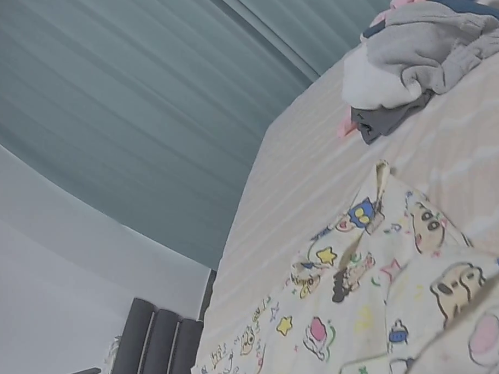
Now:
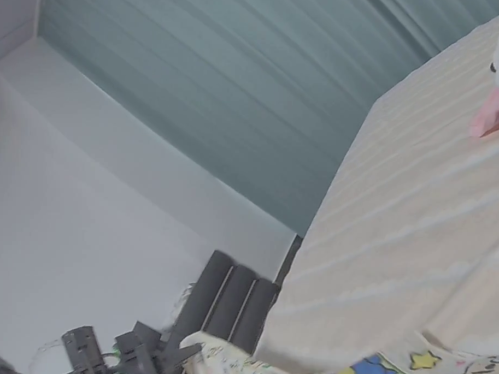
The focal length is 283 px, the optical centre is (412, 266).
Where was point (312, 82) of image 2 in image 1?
[207, 117]
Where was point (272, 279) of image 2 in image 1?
[195, 317]
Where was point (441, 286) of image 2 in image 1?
[325, 224]
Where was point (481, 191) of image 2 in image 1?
[344, 167]
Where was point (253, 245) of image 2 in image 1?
[171, 288]
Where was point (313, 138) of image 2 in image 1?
[214, 171]
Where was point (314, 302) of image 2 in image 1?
[243, 281]
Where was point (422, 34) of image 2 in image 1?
[302, 62]
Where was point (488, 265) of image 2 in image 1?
[348, 201]
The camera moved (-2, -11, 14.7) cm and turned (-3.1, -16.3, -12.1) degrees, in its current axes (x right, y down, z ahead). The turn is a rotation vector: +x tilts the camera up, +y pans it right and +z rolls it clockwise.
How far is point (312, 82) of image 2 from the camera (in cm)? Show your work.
Match in image 1: (207, 117)
Lens distortion: too large to triangulate
Estimated depth ≈ 124.0 cm
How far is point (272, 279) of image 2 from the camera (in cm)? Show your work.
Match in image 1: (195, 317)
Lens distortion: too large to triangulate
Estimated depth ≈ 196.5 cm
